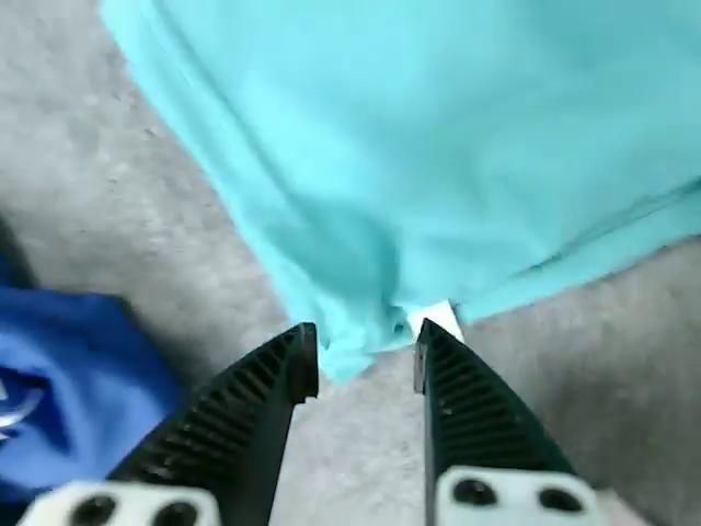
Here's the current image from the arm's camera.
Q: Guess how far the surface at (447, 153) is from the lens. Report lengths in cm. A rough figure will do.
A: Close to 17 cm.
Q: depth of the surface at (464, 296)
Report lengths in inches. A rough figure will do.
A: I'd estimate 7 in.
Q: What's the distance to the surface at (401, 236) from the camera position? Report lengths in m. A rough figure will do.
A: The depth is 0.18 m.
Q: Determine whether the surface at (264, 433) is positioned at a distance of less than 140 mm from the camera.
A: yes
